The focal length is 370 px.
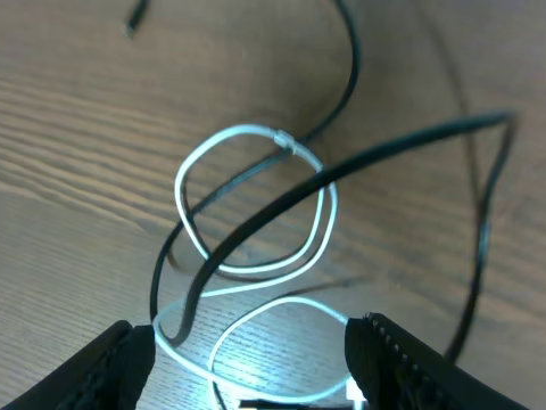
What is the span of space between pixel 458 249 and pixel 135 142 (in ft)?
0.740

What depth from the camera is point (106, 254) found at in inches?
10.04

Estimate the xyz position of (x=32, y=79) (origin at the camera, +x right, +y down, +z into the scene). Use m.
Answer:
(-0.184, -0.096, 0.267)

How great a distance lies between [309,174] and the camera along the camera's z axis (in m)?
0.247

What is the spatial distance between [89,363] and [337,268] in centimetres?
19.3

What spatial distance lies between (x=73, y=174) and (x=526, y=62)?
311mm

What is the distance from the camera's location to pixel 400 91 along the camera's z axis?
0.803ft

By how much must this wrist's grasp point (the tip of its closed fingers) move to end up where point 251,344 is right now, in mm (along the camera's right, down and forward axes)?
(-6, 58, 149)

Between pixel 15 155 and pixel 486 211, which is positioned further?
pixel 15 155

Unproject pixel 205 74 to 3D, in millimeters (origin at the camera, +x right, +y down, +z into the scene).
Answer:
(-48, -91, 256)

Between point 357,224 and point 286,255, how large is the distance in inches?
1.98

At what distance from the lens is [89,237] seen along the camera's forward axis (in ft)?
0.843

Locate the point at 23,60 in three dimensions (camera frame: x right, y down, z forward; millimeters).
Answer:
(-193, -111, 269)

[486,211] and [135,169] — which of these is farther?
[135,169]

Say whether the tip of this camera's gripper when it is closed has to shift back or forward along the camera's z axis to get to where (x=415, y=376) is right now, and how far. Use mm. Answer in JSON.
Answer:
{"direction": "back", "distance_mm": 25}

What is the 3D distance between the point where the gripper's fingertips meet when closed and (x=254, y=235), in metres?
0.153

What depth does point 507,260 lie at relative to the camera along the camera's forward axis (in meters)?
0.234

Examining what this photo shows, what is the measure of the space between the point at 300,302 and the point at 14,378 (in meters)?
0.219

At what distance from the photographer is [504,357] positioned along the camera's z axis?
231 mm

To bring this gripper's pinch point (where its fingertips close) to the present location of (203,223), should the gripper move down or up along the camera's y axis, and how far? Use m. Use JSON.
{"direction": "up", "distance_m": 0.021}

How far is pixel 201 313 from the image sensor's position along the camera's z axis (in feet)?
0.812

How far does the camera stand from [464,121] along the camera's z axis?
0.789 ft

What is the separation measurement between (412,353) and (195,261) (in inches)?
7.67

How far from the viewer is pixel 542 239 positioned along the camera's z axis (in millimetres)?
233
